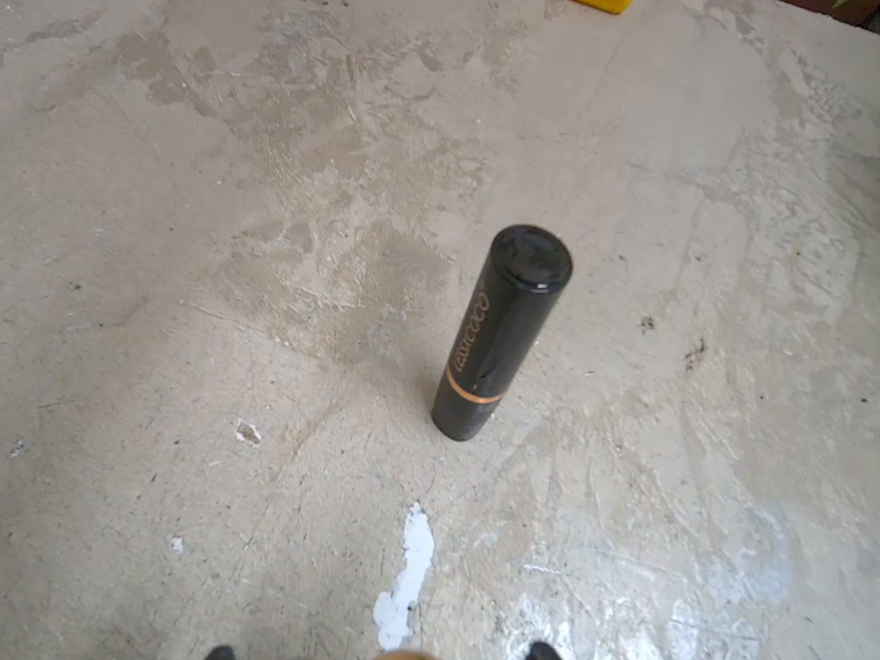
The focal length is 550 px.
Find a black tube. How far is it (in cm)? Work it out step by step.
Position in the image: (527, 272)
Opposite edges: (464, 315), (527, 350)
Span in the image = sqrt((527 - 464)^2 + (350 - 315)^2) = 72 px
True span ≈ 1.8 cm
Depth = focal length * true span / span in the image = 550 * 1.8 / 72 = 13.8 cm
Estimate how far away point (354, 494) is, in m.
0.177
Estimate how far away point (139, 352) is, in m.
0.194
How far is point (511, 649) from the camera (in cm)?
15.9
